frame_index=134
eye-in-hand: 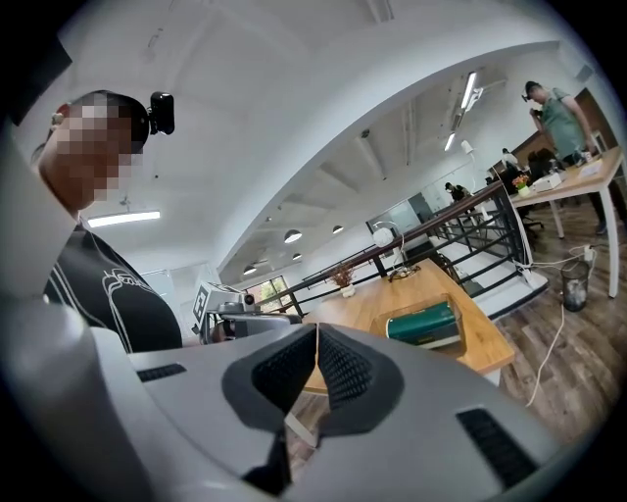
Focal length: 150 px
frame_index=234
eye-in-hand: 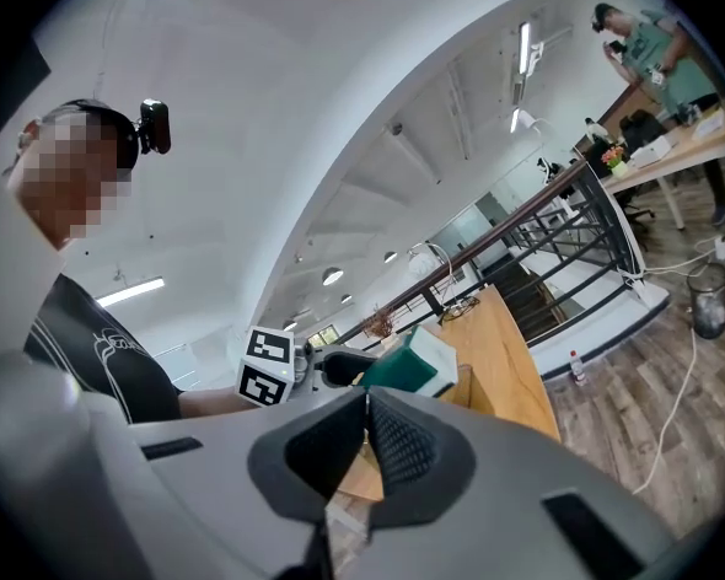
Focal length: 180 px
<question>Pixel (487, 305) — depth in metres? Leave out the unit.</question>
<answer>0.70</answer>
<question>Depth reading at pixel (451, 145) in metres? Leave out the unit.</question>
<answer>4.39</answer>
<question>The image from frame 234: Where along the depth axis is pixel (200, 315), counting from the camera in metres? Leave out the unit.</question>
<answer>3.05</answer>
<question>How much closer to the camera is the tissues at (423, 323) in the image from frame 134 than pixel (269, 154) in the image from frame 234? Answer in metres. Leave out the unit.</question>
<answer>1.60</answer>
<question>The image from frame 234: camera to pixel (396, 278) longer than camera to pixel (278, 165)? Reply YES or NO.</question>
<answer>YES</answer>
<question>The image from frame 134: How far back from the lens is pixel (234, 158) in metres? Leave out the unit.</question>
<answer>2.37</answer>
